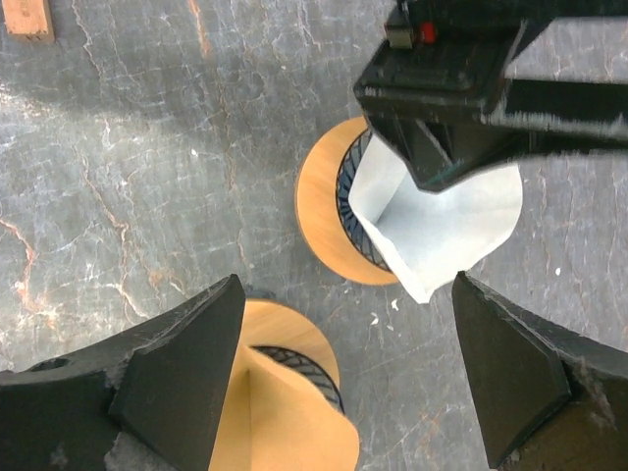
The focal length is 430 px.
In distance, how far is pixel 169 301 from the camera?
1.179ft

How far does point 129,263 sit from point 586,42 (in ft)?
1.710

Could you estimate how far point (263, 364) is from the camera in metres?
0.193

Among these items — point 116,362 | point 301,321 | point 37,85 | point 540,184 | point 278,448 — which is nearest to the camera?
point 116,362

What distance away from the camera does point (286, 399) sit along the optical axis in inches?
9.82

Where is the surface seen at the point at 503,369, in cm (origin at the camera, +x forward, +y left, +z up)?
(9.8, -4.6, -3.2)

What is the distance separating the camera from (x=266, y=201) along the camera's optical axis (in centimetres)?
37.4

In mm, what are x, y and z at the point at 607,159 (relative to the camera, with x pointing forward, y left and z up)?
(463, -343, 89)

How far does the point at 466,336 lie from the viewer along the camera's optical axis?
13.0 centimetres

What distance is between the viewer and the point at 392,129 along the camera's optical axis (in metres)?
0.177

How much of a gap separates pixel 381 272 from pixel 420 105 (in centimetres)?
17.3

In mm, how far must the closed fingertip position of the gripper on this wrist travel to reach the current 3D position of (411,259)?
107

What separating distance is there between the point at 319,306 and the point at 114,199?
7.52 inches

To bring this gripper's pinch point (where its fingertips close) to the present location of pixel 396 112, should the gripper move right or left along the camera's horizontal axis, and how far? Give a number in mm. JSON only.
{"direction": "right", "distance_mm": 18}

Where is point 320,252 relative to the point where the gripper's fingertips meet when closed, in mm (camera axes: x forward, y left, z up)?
(143, 7, 5)

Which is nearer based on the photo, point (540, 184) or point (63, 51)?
point (63, 51)

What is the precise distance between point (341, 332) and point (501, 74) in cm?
30.2

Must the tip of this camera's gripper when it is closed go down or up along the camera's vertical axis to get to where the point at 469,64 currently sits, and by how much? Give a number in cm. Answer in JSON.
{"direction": "up", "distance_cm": 7.5}

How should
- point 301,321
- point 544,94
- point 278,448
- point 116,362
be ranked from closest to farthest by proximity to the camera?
point 116,362 → point 544,94 → point 278,448 → point 301,321

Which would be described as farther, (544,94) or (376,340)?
(376,340)

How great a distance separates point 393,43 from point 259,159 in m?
0.230

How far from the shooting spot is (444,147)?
0.177 meters

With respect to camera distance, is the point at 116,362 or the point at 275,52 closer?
the point at 116,362

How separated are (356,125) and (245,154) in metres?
0.117

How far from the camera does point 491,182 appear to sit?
0.238m

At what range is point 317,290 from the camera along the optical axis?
1.274 feet

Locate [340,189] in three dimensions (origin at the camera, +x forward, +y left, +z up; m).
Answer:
(0.243, -0.015, 0.026)
